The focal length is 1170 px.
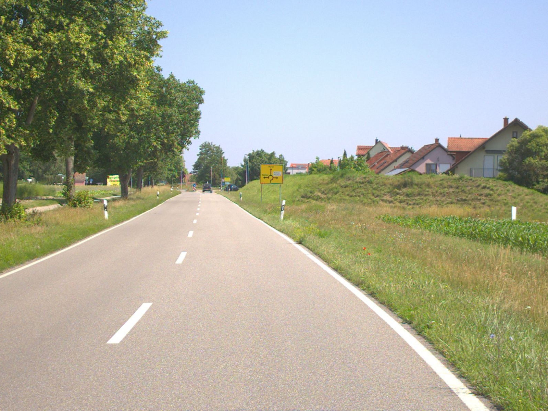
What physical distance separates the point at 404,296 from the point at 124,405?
7.12 metres

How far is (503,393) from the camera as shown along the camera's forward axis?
8251 millimetres

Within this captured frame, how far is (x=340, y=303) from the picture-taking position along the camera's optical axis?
50.2ft

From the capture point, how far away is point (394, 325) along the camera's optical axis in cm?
1288

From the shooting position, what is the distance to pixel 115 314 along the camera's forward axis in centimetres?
1423

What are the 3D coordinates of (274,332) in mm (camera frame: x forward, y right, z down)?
(12352, 3, 1322)

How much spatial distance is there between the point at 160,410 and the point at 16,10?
29580 millimetres

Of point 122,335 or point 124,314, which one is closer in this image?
point 122,335

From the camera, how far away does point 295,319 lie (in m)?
13.6

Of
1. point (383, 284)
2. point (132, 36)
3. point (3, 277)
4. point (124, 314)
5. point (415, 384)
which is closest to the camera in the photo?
point (415, 384)

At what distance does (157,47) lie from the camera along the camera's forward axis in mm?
39029

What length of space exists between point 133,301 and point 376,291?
362 cm

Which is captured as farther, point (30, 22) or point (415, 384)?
point (30, 22)

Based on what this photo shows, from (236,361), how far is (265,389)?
142 cm

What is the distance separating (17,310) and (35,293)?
231cm

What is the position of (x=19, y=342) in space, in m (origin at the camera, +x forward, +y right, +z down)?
(11.62, -2.52, 1.35)

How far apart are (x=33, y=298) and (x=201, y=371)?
7.01 meters

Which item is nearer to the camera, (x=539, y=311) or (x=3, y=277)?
(x=539, y=311)

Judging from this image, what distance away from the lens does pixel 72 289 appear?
17.7 meters

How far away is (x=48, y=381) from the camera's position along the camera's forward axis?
938 centimetres

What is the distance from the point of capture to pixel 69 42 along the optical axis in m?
35.8

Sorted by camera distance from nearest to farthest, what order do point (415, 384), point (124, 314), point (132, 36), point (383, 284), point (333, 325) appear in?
point (415, 384)
point (333, 325)
point (124, 314)
point (383, 284)
point (132, 36)

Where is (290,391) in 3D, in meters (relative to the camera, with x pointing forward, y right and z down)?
(8.73, 0.12, 1.38)
